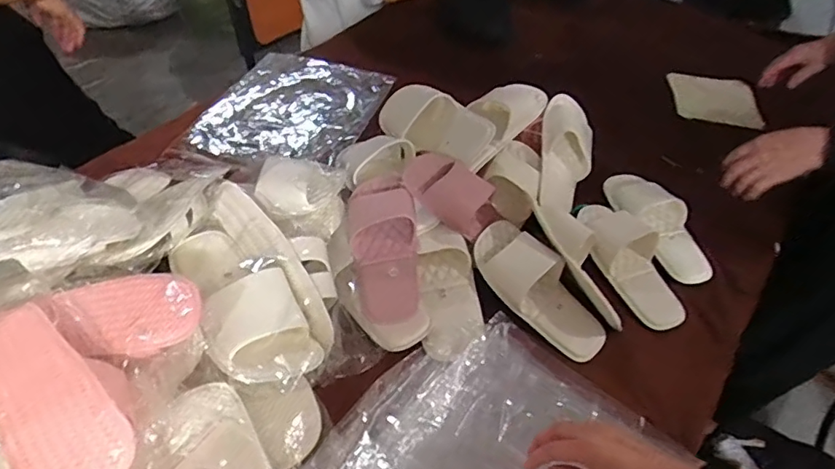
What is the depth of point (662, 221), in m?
0.837
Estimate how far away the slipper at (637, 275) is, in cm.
81.0
